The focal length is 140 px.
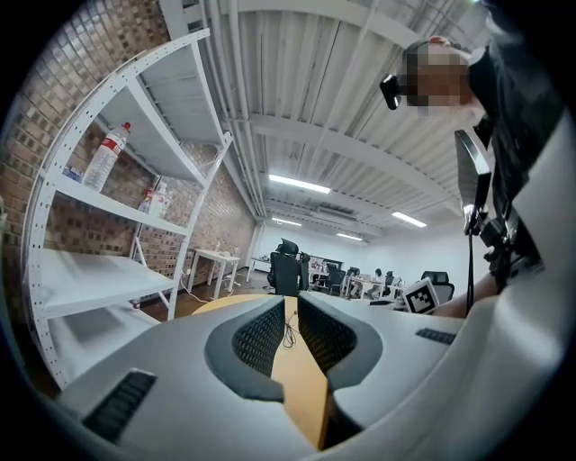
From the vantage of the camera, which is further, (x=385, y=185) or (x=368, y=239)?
(x=368, y=239)

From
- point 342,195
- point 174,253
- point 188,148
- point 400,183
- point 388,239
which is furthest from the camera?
point 388,239

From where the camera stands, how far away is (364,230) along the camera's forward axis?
434.2 centimetres

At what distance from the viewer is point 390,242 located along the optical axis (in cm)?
398.3

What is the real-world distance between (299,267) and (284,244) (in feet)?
1.32

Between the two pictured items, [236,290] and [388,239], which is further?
[388,239]

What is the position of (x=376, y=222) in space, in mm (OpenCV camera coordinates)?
(2973, -253, 4160)

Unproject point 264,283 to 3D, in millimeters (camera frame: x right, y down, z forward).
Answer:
(-725, 1526, 3723)

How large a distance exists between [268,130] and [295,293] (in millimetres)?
2190

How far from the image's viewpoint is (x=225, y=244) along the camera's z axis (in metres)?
3.05

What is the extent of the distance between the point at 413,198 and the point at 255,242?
15.592 ft

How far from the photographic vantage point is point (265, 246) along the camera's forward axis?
14.765 feet

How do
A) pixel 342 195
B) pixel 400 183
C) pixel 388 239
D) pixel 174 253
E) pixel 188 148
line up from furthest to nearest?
pixel 388 239 → pixel 342 195 → pixel 400 183 → pixel 174 253 → pixel 188 148

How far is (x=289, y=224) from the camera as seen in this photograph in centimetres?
455.3

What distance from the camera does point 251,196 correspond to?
146.94 inches

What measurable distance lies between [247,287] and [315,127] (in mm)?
3447

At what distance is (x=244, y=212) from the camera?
382.5 cm

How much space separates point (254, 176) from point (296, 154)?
3.676 ft

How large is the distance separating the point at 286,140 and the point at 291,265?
2009mm

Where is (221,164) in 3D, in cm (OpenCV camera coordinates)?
(-114.0, -111.6, 202.5)

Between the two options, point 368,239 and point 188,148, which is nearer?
point 188,148

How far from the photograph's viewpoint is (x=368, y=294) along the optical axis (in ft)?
12.45

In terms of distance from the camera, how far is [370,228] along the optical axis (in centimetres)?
436.1
